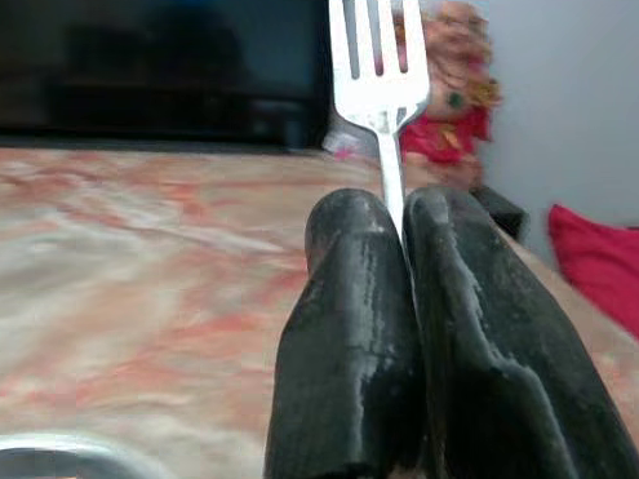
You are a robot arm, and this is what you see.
Question: Is the silver fork near x=381, y=97 more remote from the camera than the spot at x=80, y=460? (Y/N)
Answer: N

Question: Pick the nearer of the spot at x=100, y=159 and the spot at x=333, y=258.
Answer: The spot at x=333, y=258

Question: From the camera's point of view, is the spot at x=114, y=424 more than 70 cm away? (Y/N)
Answer: N

Question: I want to know how far the spot at x=167, y=430 is from the camera. Measure in cm. No need to be exact.
Answer: 29 cm

Question: Let me know the depth of the spot at x=438, y=243. Measure in cm. No need to be exact.
Answer: 8 cm

Question: Where along the depth axis is the spot at x=229, y=222, counting from the camera in cm? No need to be exact.
Answer: 59 cm

Question: How far off is the silver fork near x=381, y=97 from the spot at x=167, y=430 in cm? No need to be exact.
Answer: 25 cm

